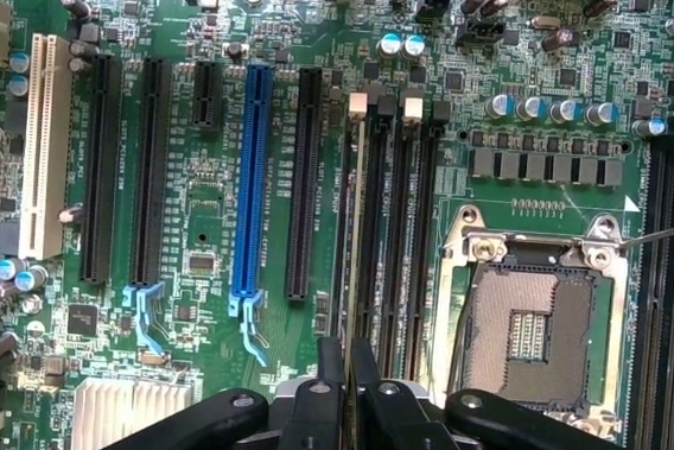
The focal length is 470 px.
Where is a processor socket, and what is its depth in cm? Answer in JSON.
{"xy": [528, 325], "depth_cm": 19.1}
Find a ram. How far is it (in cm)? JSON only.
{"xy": [355, 232], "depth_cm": 18.7}
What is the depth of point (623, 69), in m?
0.19
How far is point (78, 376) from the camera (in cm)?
19.4
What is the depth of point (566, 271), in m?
0.19
